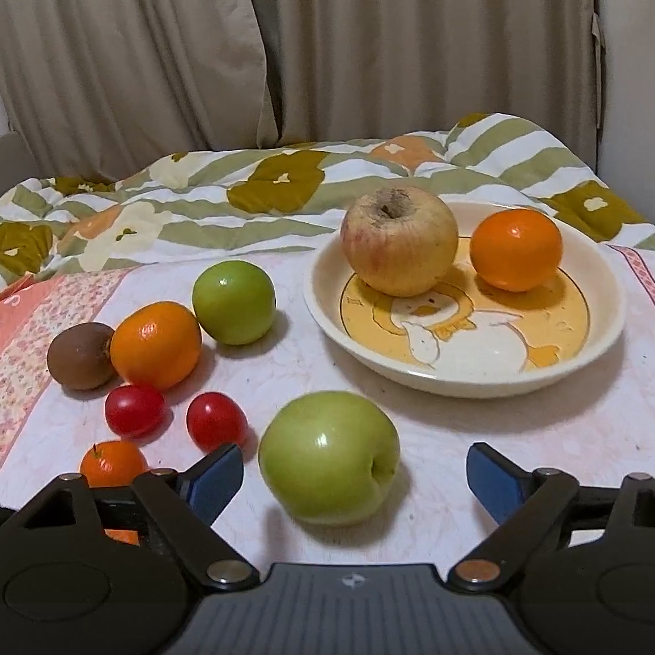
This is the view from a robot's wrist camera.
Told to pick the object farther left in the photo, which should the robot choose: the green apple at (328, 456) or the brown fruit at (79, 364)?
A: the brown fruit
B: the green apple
A

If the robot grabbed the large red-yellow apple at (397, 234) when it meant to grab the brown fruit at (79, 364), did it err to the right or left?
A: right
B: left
A

